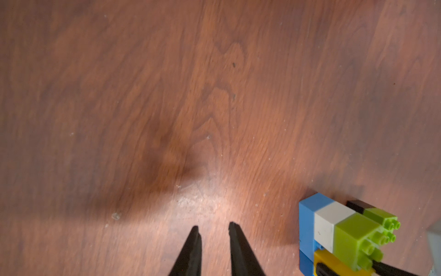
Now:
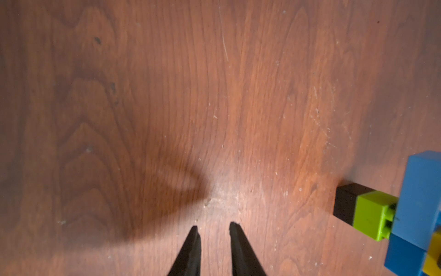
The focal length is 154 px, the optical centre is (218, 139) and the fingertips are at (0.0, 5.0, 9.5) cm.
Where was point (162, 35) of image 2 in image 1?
[269, 68]
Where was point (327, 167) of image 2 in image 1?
[344, 183]
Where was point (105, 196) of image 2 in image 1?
[208, 173]
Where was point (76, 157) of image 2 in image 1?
[200, 141]
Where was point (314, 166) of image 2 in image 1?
[335, 181]
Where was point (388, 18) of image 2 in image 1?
[400, 83]
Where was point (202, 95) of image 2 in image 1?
[281, 113]
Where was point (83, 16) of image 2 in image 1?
[230, 48]
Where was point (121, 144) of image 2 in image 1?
[227, 138]
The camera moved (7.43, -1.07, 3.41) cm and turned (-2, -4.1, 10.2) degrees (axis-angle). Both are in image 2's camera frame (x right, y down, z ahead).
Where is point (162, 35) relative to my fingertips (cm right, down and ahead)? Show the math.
In image 1: (269, 68)
Lens distortion: small
Without the rotation = (269, 68) rotated by (2, 4.1, -10.2) degrees = (268, 50)
Parallax in x = 268 - 162 = 106 px
Pixels from centre = 268 - 218 = 50 px
Depth = (focal length * move right - pixels from centre * move ahead) / parallax = (154 * 7.43 - 50 * 3.41) / 106 = (1144.22 - 170.5) / 106 = 973.72 / 106 = 9.2 cm
Right of the camera ~ -3.3 cm
Down from the camera ~ -5.8 cm
Offset = (right, down, depth) - fingertips = (-3.3, -5.8, 9.2) - (0.0, 5.0, 9.5) = (-3.3, -10.8, -0.3) cm
Between the fingers? no
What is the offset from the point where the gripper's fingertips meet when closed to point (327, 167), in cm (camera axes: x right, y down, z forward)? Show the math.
In image 1: (344, 183)
Lens distortion: small
Without the rotation = (344, 183) rotated by (2, 4.1, -10.2) degrees = (368, 155)
Parallax in x = 368 - 327 = 41 px
Pixels from centre = 368 - 218 = 150 px
Depth = (focal length * move right - pixels from centre * move ahead) / parallax = (154 * 7.43 - 150 * 3.41) / 41 = (1144.22 - 511.5) / 41 = 632.72 / 41 = 15.4 cm
Right of the camera ~ 11.0 cm
Down from the camera ~ 2.6 cm
Offset = (right, down, depth) - fingertips = (11.0, 2.6, 15.4) - (0.0, 5.0, 9.5) = (11.0, -2.4, 5.9) cm
Between the fingers? no
